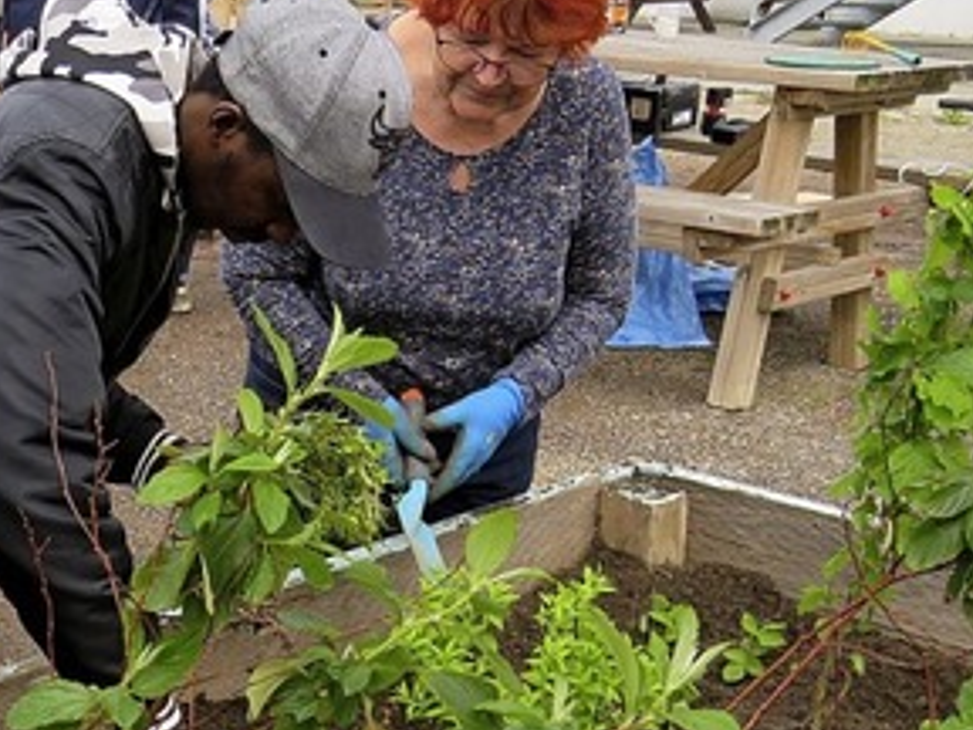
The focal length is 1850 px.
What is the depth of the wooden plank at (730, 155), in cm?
709.4
